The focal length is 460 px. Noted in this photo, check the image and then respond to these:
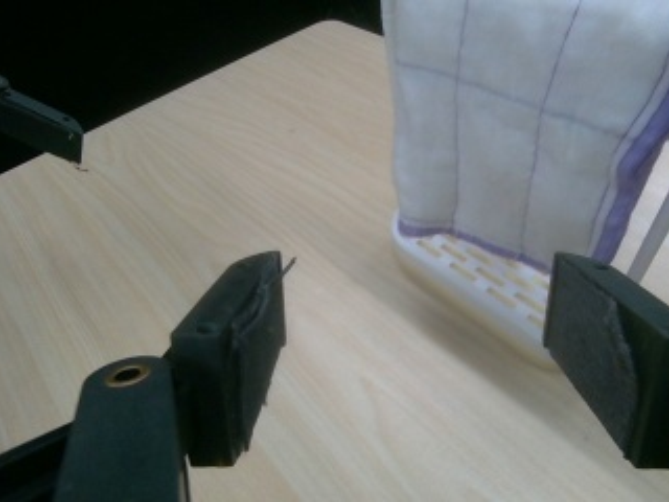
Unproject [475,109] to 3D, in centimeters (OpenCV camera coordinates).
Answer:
(6.4, -6.3, 19.9)

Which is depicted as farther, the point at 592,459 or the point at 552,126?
the point at 592,459

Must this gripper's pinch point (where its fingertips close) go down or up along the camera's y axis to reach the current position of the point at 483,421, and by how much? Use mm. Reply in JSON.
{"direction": "down", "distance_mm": 90}

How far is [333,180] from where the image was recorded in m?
0.41

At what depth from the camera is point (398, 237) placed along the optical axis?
1.048 feet

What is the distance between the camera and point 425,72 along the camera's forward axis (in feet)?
0.68

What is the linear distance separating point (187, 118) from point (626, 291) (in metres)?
0.51

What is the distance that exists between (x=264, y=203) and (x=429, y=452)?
0.809 feet

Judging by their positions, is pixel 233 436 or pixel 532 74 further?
pixel 532 74

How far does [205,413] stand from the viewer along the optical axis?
70 mm

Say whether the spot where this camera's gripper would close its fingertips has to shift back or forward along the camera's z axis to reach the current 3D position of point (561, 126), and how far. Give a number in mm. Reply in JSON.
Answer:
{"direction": "forward", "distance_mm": 61}

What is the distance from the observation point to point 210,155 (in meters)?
0.46

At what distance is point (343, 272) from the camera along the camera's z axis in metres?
0.34

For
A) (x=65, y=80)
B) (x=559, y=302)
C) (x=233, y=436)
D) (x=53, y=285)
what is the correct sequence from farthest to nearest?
(x=65, y=80) → (x=53, y=285) → (x=559, y=302) → (x=233, y=436)

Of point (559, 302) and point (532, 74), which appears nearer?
point (559, 302)

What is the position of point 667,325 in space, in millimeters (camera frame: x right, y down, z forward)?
(51, 11, 65)

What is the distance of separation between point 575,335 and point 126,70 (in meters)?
1.10

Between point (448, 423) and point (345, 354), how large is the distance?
7.6 cm

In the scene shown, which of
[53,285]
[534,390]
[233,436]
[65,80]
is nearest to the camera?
[233,436]

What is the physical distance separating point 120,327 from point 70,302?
0.06 meters

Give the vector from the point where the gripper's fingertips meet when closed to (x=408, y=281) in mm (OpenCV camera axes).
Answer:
(35, 15, 211)

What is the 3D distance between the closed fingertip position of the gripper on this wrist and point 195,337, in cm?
5.8

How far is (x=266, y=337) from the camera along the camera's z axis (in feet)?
0.28

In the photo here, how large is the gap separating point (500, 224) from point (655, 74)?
0.320ft

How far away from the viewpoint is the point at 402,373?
0.913 feet

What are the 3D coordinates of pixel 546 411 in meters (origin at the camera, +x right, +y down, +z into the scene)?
(0.120, 0.091, 0.247)

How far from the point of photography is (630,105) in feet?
0.49
